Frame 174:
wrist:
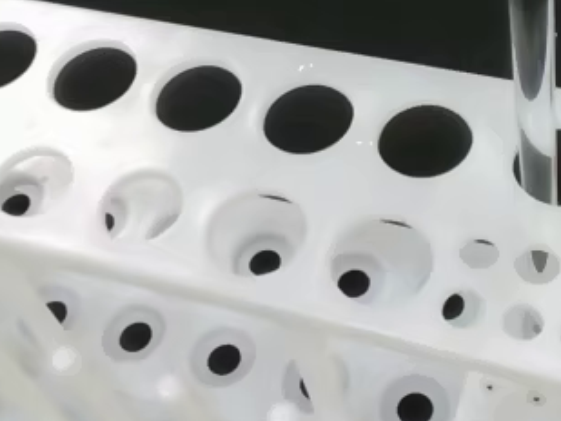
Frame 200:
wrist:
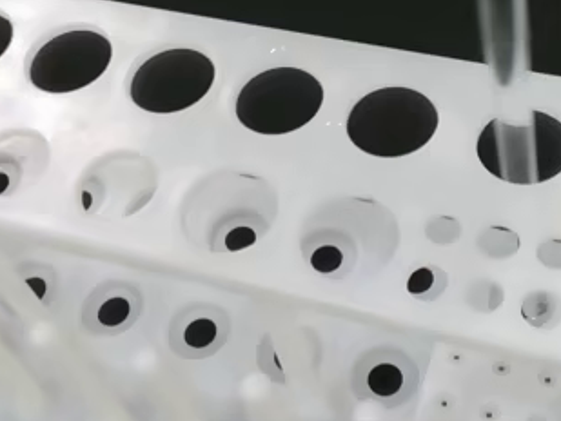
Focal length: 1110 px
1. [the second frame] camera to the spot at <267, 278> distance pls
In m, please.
~0.249 m
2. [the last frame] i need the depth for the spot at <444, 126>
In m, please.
~0.258 m
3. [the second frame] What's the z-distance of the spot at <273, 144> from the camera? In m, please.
~0.263 m
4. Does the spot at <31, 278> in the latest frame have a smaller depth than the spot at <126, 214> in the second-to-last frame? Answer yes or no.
no
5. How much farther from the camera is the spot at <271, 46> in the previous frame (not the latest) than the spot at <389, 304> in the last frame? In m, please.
0.036 m
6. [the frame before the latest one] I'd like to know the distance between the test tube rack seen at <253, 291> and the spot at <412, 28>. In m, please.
~0.174 m
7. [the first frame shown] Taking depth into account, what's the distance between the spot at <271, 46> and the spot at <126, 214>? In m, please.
~0.055 m
